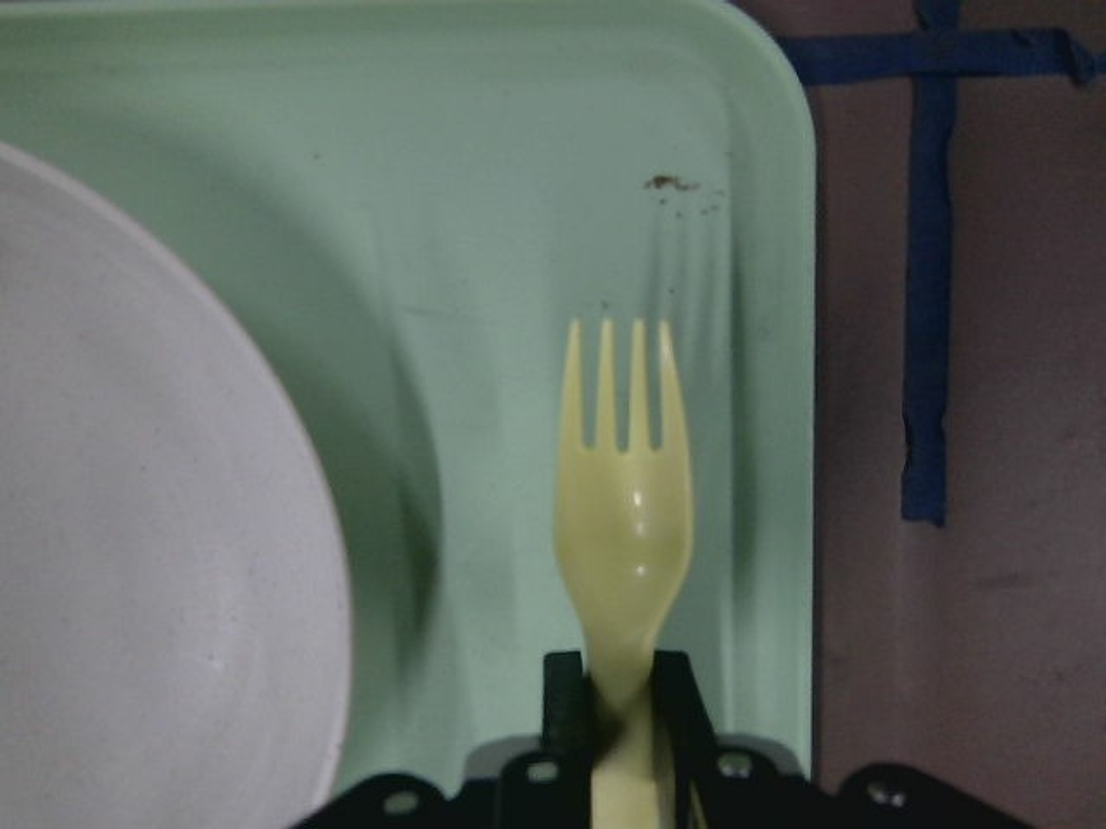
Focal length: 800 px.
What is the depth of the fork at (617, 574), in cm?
15.0
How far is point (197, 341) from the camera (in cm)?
16.7
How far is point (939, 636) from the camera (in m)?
0.187
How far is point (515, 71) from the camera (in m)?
0.169
